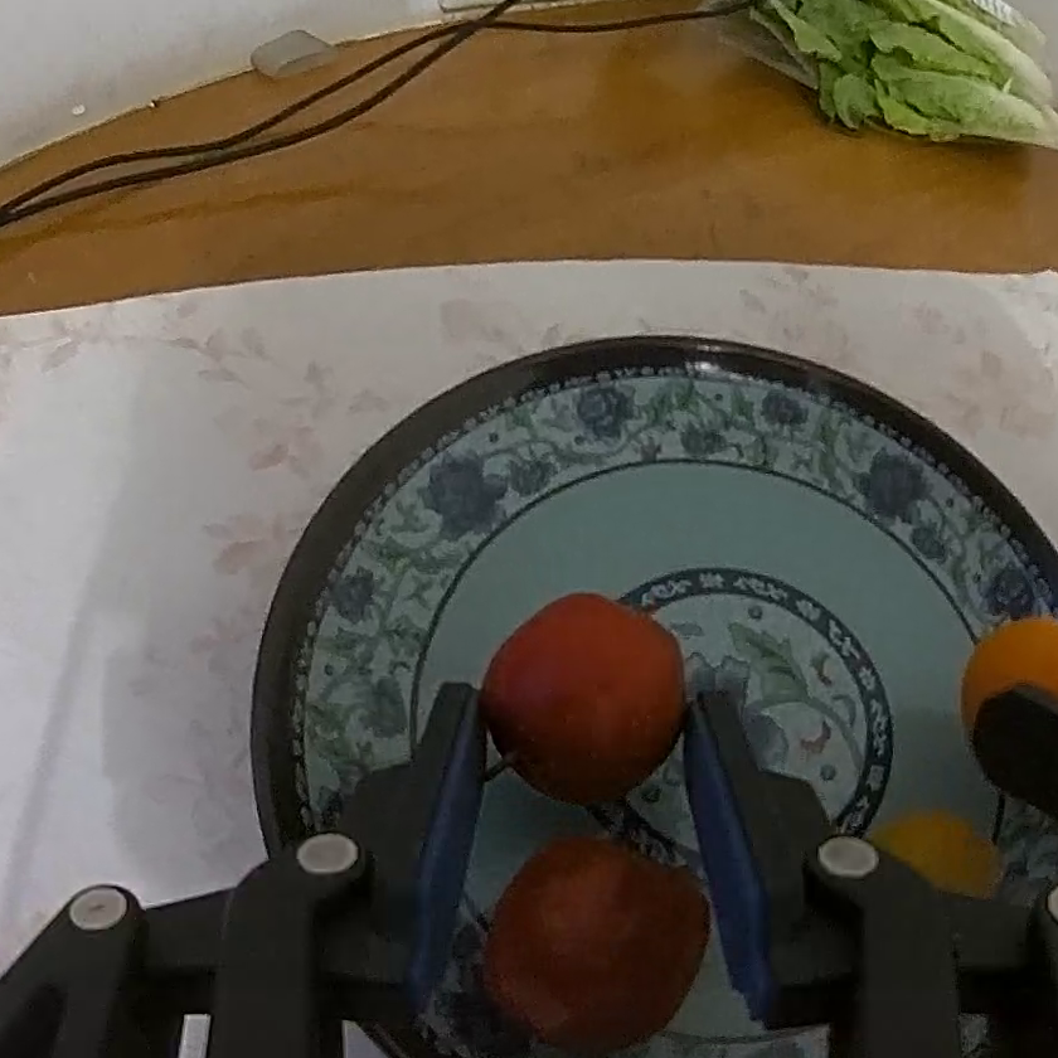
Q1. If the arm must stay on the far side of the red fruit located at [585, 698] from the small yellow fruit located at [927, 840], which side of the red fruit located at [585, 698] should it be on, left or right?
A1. left

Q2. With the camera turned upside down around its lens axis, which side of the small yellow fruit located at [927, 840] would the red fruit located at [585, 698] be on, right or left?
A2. right

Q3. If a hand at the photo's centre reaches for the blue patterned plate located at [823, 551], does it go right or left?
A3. right

